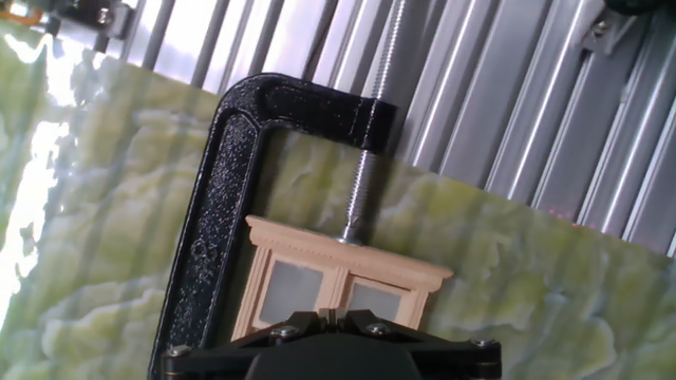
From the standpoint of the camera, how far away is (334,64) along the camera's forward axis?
1.217ft

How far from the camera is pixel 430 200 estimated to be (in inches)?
14.82

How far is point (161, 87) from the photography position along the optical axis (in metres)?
0.374

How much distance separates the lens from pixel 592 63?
0.370 m

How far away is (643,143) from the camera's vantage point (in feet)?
1.225

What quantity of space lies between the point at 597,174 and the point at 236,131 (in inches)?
11.11

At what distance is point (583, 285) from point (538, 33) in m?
0.201

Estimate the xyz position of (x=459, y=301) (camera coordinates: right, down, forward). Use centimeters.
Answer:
(9.5, 9.2, 38.1)

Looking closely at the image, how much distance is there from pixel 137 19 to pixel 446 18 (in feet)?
0.780

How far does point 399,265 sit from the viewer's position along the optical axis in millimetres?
356

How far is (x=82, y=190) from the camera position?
0.380 meters

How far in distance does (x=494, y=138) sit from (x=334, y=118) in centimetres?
12.7

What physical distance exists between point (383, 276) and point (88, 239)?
237mm

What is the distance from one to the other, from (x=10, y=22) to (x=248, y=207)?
0.235 metres

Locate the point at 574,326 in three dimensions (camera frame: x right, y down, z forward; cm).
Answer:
(18.5, 11.2, 38.1)

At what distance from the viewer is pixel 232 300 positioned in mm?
380

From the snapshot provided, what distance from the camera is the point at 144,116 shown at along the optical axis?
14.80 inches

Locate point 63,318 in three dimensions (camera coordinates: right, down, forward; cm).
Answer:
(-22.4, 10.7, 38.7)
